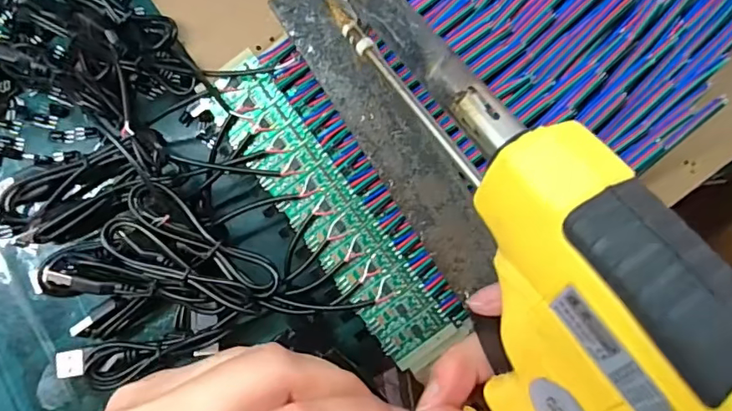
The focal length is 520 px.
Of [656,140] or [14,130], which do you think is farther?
[14,130]

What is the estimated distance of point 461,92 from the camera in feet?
0.460

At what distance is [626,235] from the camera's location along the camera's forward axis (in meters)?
0.111

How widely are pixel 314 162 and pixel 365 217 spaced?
3.5 centimetres

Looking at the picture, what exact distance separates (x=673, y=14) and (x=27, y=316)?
332 mm

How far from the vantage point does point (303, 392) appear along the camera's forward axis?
15.2 centimetres

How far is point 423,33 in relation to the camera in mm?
149

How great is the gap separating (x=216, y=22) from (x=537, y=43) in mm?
154

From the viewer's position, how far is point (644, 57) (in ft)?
0.746

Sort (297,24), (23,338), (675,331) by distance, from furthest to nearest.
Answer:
(23,338) → (297,24) → (675,331)

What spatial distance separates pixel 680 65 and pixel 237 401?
226 mm

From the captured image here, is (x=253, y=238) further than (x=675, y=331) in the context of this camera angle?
Yes

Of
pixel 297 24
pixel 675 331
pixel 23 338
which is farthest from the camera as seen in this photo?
pixel 23 338

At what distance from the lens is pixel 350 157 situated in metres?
0.245

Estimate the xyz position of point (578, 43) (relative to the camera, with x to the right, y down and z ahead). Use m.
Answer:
(0.096, -0.074, 0.234)

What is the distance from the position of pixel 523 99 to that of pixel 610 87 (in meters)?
0.039

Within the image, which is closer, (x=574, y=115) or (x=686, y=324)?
(x=686, y=324)

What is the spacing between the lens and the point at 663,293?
105mm

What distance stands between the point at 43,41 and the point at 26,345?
0.156 meters

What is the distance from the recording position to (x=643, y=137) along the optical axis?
0.234m

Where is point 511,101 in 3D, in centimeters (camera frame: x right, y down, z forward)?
(6.7, -4.8, 23.8)

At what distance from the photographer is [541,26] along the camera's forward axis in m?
0.236

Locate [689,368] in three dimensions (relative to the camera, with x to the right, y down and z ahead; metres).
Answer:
(0.062, 0.031, 0.099)
